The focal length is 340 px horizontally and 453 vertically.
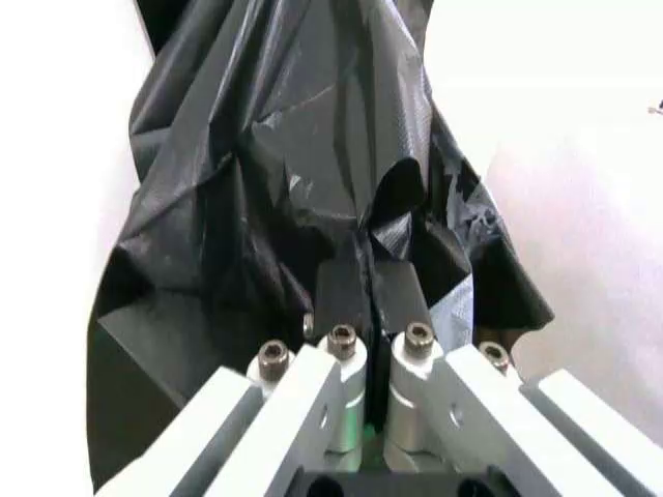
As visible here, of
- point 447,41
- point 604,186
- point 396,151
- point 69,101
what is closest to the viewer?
point 396,151

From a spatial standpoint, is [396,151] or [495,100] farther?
[495,100]

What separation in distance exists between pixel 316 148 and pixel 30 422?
0.955 feet

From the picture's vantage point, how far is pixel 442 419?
8.0 cm

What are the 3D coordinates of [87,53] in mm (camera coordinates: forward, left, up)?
(198, 148, 91)

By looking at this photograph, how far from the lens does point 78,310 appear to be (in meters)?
0.260

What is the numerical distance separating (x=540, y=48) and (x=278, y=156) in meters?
0.553

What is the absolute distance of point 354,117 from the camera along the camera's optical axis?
13.8cm

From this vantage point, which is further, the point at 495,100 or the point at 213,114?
the point at 495,100

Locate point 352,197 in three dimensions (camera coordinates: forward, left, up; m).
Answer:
(0.134, -0.009, 0.017)

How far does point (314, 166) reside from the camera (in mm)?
142

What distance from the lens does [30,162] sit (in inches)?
8.04

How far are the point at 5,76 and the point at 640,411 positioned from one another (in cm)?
76.0

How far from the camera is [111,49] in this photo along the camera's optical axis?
20.4 centimetres

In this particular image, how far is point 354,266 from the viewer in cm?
12.0

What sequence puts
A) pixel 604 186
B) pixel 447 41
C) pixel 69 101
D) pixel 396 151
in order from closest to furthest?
pixel 396 151 < pixel 69 101 < pixel 447 41 < pixel 604 186

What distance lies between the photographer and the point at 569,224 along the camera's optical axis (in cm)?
51.4

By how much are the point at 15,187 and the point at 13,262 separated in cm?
4.3

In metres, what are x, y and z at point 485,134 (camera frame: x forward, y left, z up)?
(0.528, -0.246, 0.143)

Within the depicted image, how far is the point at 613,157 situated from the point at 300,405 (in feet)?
1.828

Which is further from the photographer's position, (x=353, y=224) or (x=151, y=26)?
(x=151, y=26)

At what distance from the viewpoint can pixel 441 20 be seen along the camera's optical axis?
36.3 cm

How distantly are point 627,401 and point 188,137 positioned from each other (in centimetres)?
66.5
